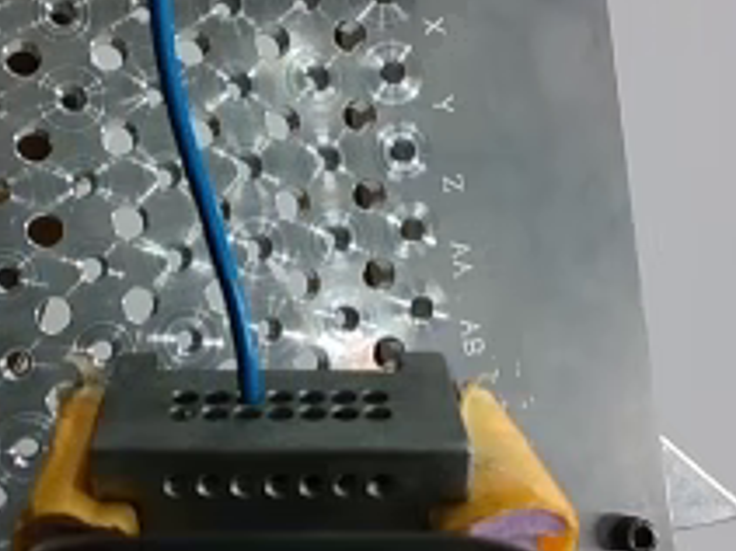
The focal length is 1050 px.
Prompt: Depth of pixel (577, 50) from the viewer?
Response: roughly 0.283 m

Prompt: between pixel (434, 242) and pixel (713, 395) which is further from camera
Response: pixel (713, 395)

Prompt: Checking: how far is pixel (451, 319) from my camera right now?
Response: roughly 0.269 m

